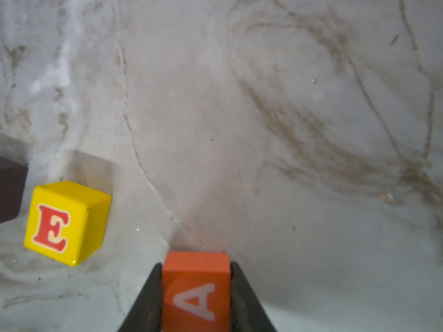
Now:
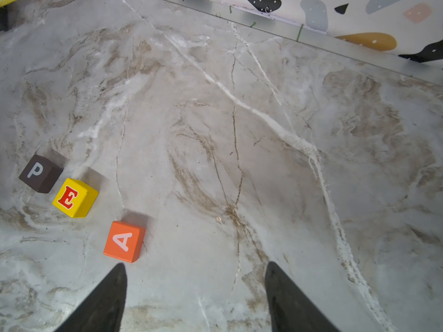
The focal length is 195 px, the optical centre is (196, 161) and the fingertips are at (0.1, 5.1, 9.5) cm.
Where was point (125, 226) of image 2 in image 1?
[195, 273]
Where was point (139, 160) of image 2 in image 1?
[176, 109]
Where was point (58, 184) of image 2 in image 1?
[27, 198]
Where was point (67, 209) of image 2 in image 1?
[60, 253]
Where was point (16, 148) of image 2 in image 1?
out of view
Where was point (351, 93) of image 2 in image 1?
out of view
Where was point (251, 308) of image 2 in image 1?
out of view
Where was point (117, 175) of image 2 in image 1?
[137, 153]
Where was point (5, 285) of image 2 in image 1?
out of view
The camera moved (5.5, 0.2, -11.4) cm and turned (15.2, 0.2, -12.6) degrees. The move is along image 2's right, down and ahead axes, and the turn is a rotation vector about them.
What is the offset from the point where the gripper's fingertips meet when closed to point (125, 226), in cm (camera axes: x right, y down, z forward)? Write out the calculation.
Match in image 1: (195, 273)
Lens distortion: small
With the camera's turn undone = (195, 273) rotated by (-15.2, -0.2, 12.6) degrees = (158, 352)
Disparity in y = 352 − 226 = 126 px
Pixels from centre = 352 − 161 = 191 px
Depth = (focal length × move down − pixels from centre × move ahead) / disparity = (195 × 0.2 − 191 × (-11.4)) / 126 = (39 − (-2177.4)) / 126 = 2216.4 / 126 = 17.6 cm
Right of the camera ≈ -6.4 cm
Down from the camera ≈ 5.5 cm
Offset = (right, down, depth) − fingertips = (-6.4, 5.5, 17.6) − (0.1, 5.1, 9.5) = (-6.5, 0.4, 8.1) cm
Between the fingers? no
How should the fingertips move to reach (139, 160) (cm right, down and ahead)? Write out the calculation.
Match in image 1: (176, 109)
Lens distortion: small
With the camera's turn undone = (176, 109) rotated by (-15.2, -0.2, 12.6) degrees = (182, 158)
Disparity in x = 182 − 139 = 43 px
Pixels from centre = 182 − 196 = -14 px
Depth = (focal length × move right − pixels from centre × move ahead) / disparity = (195 × 5.5 − (-14) × (-11.4)) / 43 = (1072.5 − 159.6) / 43 = 912.9 / 43 = 21.2 cm
Right of the camera = (x − centre x) × depth / focal length = (139 − 196) × 21.2 / 195 = -6.2 cm
Down from the camera = (y − centre y) × depth / focal length = (160 − 161) × 21.2 / 195 = -0.1 cm
Offset = (right, down, depth) − fingertips = (-6.2, -0.1, 21.2) − (0.1, 5.1, 9.5) = (-6.3, -5.2, 11.7) cm
Between the fingers? no
